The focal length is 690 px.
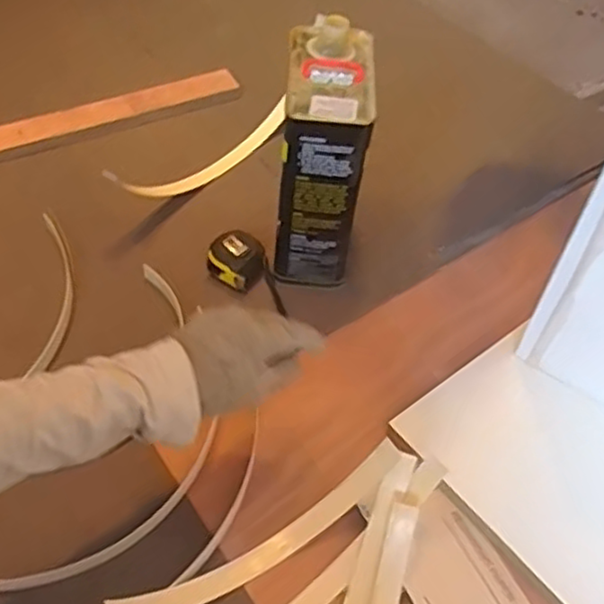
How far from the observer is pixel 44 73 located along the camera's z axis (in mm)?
1383

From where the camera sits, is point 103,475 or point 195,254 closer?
point 103,475

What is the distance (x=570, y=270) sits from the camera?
0.618 metres

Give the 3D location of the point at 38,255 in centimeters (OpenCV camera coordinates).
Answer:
(-30.3, -5.3, 78.0)

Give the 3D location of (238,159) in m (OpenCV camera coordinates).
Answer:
(-0.091, -0.204, 0.981)

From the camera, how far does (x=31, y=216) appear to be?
80.0 centimetres

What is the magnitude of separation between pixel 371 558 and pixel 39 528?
0.298 m

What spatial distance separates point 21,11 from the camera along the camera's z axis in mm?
1334

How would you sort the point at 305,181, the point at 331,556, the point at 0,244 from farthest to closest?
1. the point at 0,244
2. the point at 305,181
3. the point at 331,556

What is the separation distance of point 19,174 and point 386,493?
0.635 m

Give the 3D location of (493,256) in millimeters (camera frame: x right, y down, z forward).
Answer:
(245, -58, 888)

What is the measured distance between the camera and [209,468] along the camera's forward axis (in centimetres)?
67.4

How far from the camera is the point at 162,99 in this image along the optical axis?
1.037m

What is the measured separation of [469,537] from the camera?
0.655 m

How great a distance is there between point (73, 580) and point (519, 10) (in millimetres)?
1250

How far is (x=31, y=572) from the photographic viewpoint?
602mm

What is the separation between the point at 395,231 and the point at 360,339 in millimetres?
255

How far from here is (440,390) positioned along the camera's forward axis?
2.429 feet

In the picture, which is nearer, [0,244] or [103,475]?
[103,475]

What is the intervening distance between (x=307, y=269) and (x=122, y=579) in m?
0.386

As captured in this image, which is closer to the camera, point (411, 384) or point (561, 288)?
point (561, 288)

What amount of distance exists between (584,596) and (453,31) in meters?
0.961

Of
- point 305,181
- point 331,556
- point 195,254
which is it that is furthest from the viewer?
point 195,254
